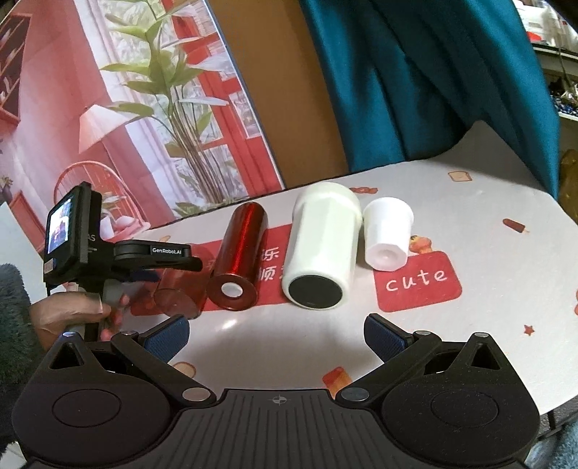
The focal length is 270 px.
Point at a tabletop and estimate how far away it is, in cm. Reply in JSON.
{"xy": [470, 224], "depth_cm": 29.6}
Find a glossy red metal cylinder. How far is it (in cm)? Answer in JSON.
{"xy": [240, 253], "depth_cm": 34.0}
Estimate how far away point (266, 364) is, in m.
0.255
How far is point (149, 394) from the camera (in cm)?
5.2
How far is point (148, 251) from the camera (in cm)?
24.5
